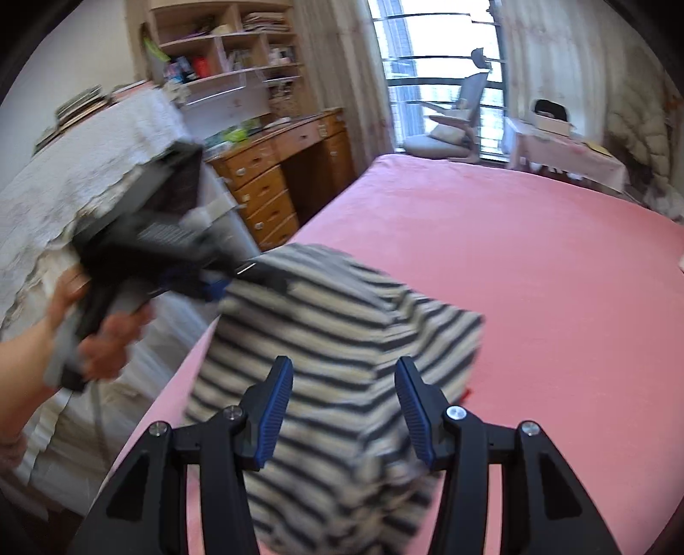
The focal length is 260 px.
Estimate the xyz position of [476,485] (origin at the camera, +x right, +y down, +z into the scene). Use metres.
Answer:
(0.037, 0.056, 0.048)

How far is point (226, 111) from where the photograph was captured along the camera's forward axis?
1.488m

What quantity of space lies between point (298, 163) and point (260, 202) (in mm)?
710

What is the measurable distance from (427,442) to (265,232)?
1.492 metres

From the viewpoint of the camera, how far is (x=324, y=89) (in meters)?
1.712

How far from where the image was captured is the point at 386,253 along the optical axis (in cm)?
55.0

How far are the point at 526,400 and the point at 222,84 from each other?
1.899 metres

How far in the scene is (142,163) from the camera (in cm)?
69.2

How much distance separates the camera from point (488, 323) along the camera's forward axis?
0.378 meters

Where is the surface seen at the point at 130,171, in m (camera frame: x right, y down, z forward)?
(-0.742, -0.390, 0.648)

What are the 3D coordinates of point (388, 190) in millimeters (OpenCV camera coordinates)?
(144, -268, 773)

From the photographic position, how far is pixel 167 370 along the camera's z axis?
0.805 metres

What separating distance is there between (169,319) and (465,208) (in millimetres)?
1059

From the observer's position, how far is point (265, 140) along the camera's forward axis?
127.2 cm

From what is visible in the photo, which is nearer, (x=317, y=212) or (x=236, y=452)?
(x=236, y=452)

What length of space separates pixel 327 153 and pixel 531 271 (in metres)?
1.680

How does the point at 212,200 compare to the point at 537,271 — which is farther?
the point at 212,200

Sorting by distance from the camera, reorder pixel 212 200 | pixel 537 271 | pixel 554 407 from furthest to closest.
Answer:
pixel 212 200, pixel 537 271, pixel 554 407

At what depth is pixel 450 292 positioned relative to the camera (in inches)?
17.41

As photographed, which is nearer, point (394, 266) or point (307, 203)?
point (394, 266)

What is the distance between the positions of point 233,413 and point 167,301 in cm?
95.9

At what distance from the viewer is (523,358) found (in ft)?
1.044

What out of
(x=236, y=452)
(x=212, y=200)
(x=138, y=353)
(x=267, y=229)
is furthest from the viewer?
(x=267, y=229)
